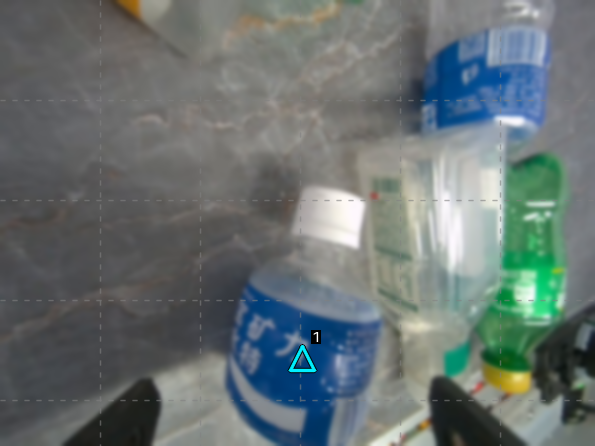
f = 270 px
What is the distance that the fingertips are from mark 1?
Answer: 0.5 in, roughly.
